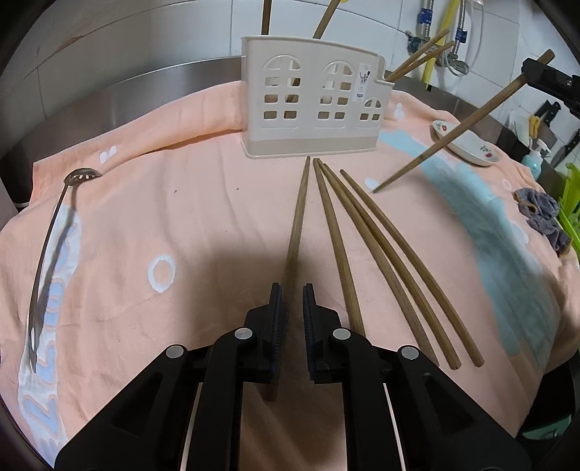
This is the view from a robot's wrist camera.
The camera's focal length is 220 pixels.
### depth of the surface at [322, 421]
Roughly is fine. Say it as you would aloud.
nine centimetres

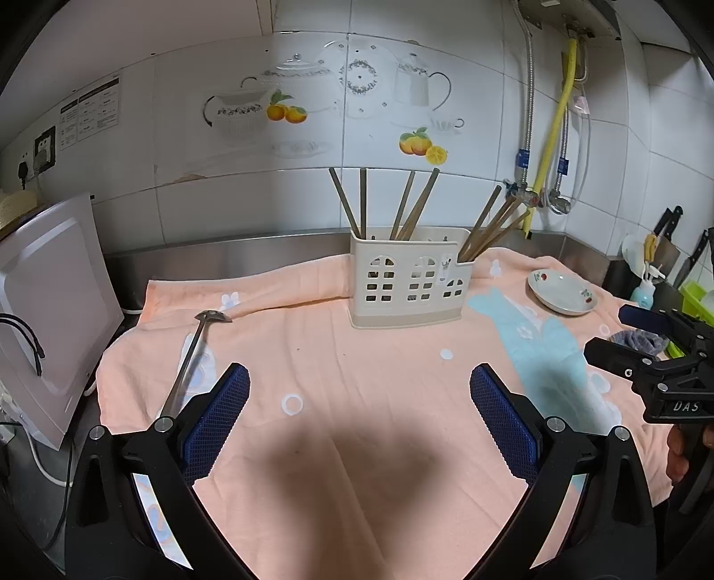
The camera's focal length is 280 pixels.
### depth of the surface at [235, 88]
Roughly is fine. Say it as you would aloud.
thirty-one centimetres

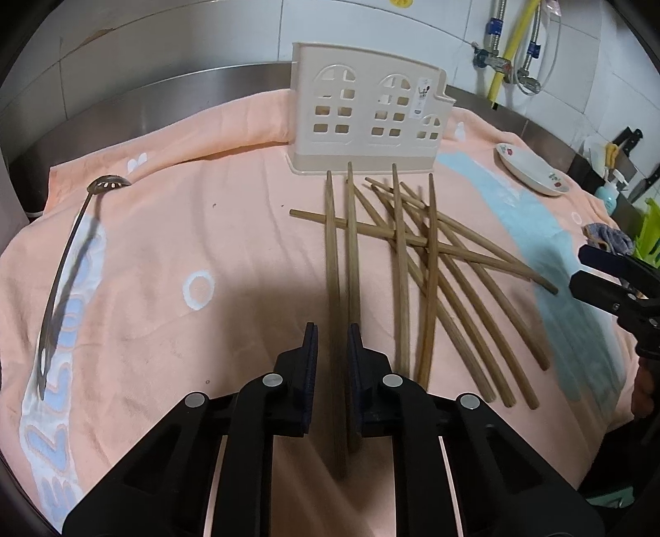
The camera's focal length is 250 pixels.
### depth of the surface at [214, 384]
Roughly is fine. Say it as you would aloud.
eleven centimetres

